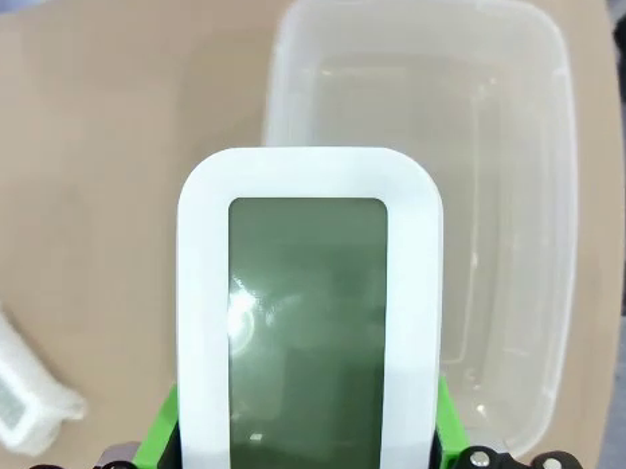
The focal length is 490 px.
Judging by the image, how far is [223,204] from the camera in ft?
0.36

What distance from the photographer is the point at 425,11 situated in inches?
12.70

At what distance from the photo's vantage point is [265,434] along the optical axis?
0.11m

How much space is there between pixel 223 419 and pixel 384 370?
0.04 meters

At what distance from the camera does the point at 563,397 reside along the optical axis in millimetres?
393

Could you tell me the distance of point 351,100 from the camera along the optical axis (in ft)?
1.37

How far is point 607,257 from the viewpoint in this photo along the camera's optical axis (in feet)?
1.28

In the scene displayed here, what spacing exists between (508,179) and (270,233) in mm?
343

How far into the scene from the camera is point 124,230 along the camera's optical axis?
1.429 feet

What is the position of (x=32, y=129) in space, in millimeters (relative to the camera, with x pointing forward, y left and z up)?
(449, 293, 113)

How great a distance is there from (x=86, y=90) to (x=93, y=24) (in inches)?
2.95

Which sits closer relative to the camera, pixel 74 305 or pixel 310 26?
pixel 310 26

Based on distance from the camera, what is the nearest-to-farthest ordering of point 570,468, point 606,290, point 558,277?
point 570,468, point 558,277, point 606,290

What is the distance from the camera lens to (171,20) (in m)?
0.44

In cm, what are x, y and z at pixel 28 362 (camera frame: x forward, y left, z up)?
(41.4, 28.0, -12.4)

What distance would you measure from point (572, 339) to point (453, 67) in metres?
0.27

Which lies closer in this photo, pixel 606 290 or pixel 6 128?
pixel 606 290

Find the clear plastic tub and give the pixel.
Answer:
[513, 98]

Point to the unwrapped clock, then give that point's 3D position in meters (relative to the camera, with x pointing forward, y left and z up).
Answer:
(309,347), at (0.108, 0.001, -0.025)
